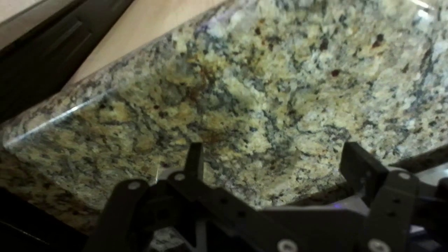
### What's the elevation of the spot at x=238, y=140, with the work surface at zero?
approx. 0.0 centimetres

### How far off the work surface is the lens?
approx. 16.4 centimetres

